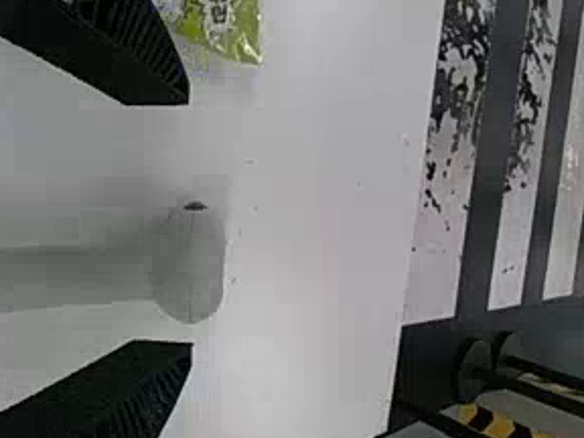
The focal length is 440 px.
### Quick check: how far is pixel [382, 31] from pixel [282, 232]? (Unit: metres) Digits only.
0.21

### Quick check: how far is pixel [185, 5] from pixel [554, 363]? (Unit: metres) Digits only.
3.45

### Quick check: how far is pixel [580, 118] from pixel [512, 250]? (Unit: metres) Digits only.
1.18

### Tell me if pixel [544, 345] is beyond 1.2 metres from the camera. Write 1 for yes and 0 for no.
1

### What depth does the camera see pixel [185, 5] at? (Unit: metres) Digits only.
0.25

